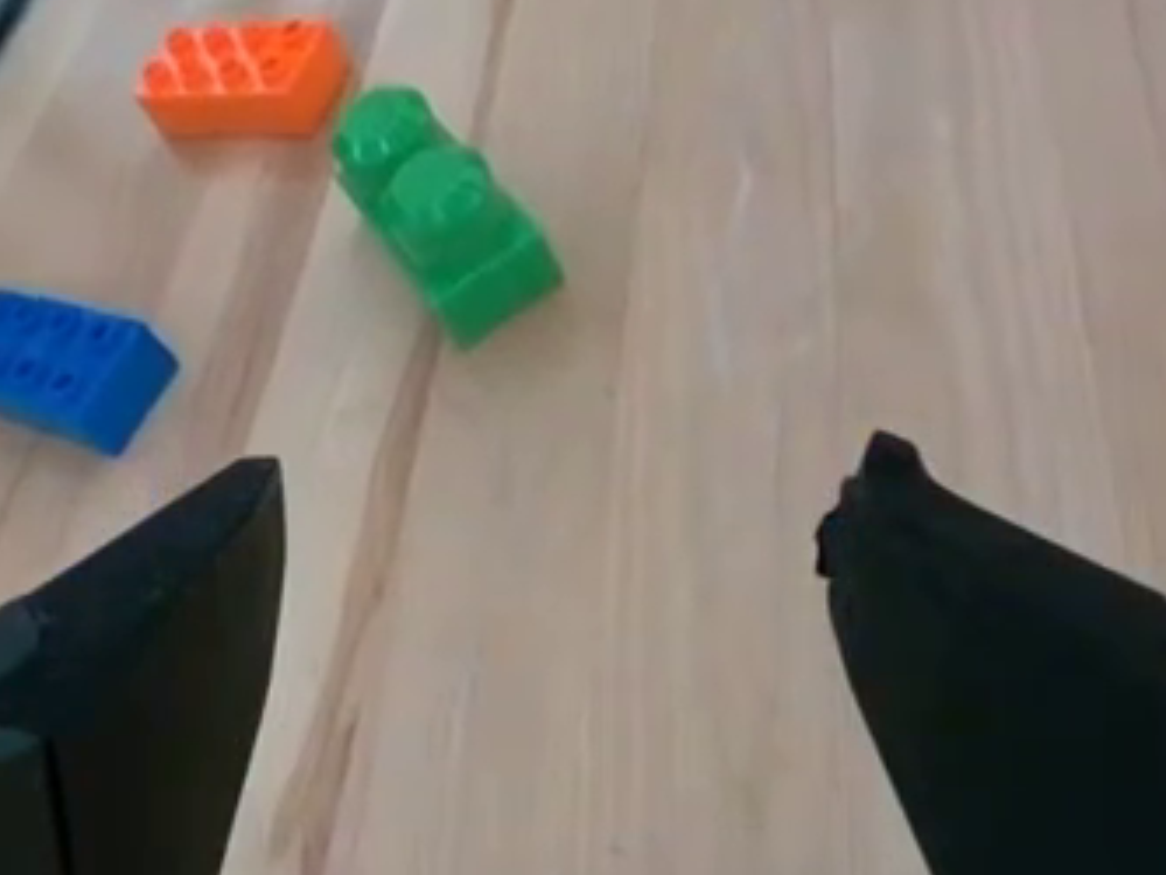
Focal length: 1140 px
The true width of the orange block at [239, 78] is four centimetres.
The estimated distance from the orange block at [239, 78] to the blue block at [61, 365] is ten centimetres.
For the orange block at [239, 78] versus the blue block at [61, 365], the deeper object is the orange block.
